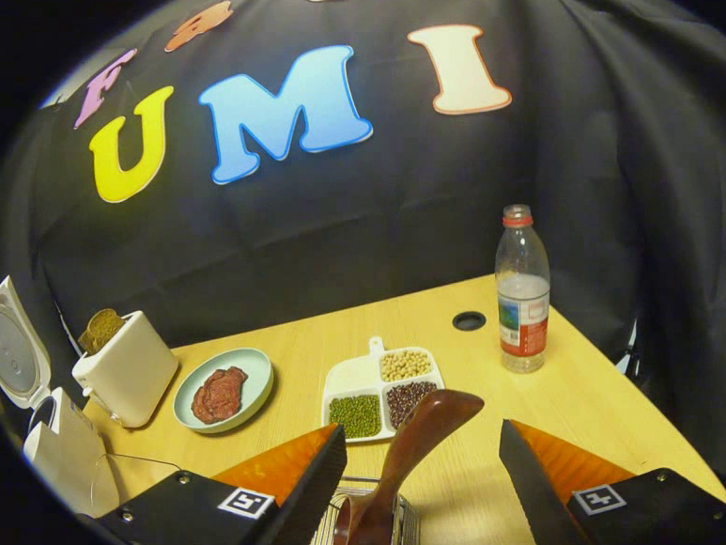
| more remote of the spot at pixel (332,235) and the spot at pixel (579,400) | The spot at pixel (332,235) |
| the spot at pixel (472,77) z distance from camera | 46.4 cm |
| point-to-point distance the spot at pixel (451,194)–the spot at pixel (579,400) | 46.7 cm |
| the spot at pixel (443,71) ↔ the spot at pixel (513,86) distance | 14.8 cm |
